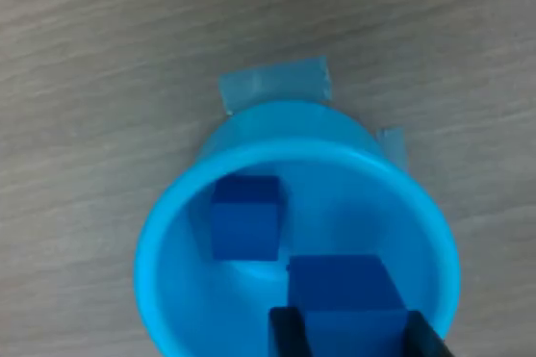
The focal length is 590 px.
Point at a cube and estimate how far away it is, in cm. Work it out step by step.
Location: (245, 203)
Edges: (246, 176), (246, 260)
Apparent size = 260 - 176 = 84 px
True size ≈ 3.4 cm
Distance = focal length × true size / apparent size = 590 × 3.4 / 84 = 23.9 cm
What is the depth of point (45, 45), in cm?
23.9
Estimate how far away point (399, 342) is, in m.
0.142
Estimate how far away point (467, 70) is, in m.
0.228
